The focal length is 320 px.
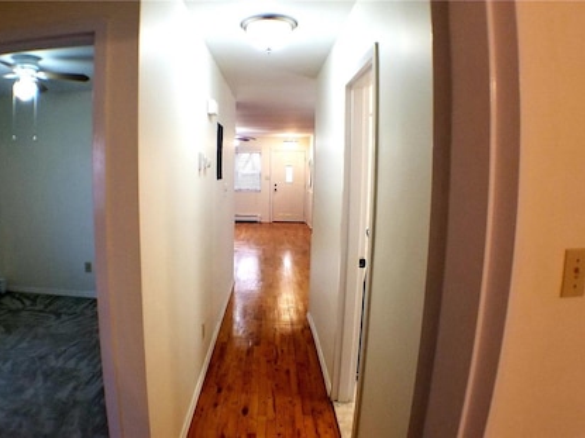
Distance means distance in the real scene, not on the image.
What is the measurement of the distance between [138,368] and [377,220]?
41.1 inches

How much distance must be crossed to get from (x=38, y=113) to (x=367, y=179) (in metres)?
3.47

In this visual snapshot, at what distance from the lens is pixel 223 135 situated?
2.91 meters

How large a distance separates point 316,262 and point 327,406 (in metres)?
1.18

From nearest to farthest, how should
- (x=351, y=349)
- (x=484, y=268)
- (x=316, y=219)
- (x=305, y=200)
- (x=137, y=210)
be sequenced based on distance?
1. (x=484, y=268)
2. (x=137, y=210)
3. (x=351, y=349)
4. (x=316, y=219)
5. (x=305, y=200)

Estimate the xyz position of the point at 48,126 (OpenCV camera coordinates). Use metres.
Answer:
(-2.65, -1.01, 3.02)

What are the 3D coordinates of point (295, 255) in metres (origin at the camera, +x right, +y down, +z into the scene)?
(-0.02, 0.66, 5.78)

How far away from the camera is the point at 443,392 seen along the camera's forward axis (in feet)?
2.54

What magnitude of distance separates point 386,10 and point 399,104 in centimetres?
38

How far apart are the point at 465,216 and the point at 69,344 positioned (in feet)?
9.68

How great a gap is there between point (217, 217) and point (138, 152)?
1.81m

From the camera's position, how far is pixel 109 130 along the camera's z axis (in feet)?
3.04

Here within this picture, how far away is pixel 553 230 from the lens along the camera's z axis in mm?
730

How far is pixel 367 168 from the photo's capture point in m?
1.89

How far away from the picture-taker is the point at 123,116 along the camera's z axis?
0.93m

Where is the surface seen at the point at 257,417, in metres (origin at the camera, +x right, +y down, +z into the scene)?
(-0.23, 1.19, 1.88)

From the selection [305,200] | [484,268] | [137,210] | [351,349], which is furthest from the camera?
[305,200]

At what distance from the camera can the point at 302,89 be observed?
351cm

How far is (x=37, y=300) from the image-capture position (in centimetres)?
308

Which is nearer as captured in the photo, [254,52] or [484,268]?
[484,268]

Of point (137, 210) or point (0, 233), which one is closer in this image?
point (137, 210)

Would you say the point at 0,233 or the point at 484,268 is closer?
the point at 484,268

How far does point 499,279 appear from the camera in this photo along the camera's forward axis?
2.19ft
